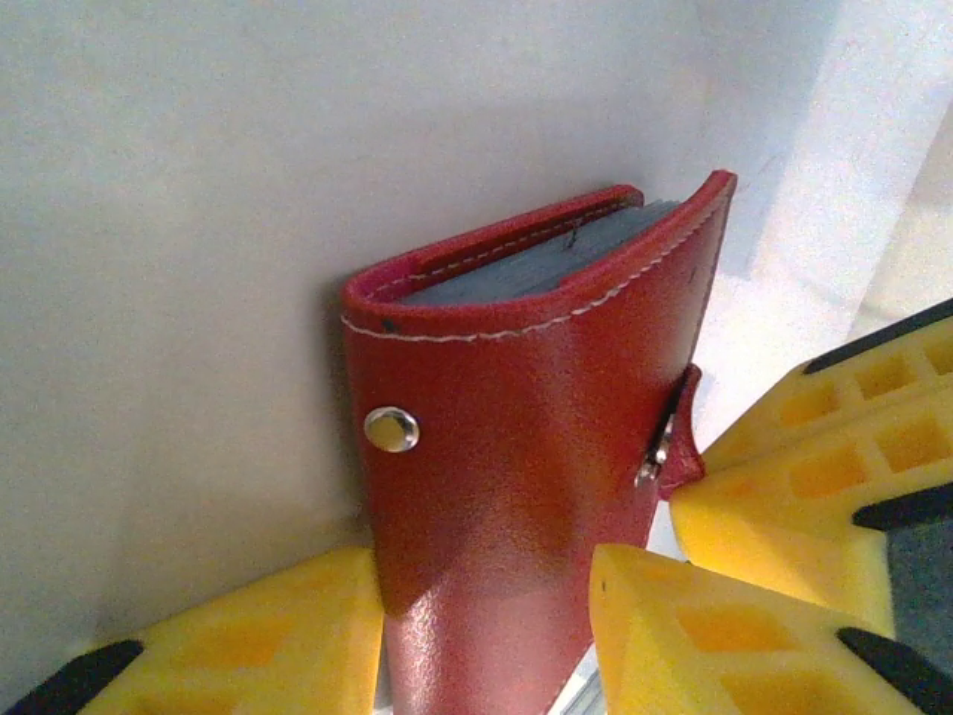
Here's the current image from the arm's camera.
Test item: indicate whether the bare snap stud seen at (390, 429) is located left or right of the gripper.
Answer: Left.
distance camera the bare snap stud seen at (390, 429)
Answer: ~68 mm.
In the gripper's frame, where vertically is the bare snap stud seen at (390, 429) compared with the gripper's line of pointing?
Answer: Up 35 mm.
